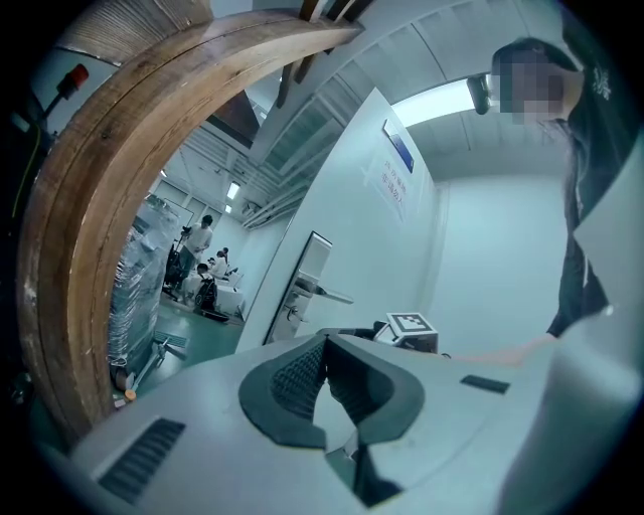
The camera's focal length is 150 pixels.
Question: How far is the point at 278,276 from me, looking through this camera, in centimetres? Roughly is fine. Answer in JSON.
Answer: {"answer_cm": 32}

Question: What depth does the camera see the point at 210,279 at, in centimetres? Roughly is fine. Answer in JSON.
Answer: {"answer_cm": 222}

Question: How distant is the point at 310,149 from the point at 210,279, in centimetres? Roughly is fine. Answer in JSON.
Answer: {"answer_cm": 251}

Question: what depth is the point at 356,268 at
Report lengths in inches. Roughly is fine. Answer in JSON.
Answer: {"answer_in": 18}

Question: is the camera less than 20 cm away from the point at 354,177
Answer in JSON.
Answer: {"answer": false}

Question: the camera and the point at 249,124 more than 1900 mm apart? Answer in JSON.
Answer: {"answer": false}

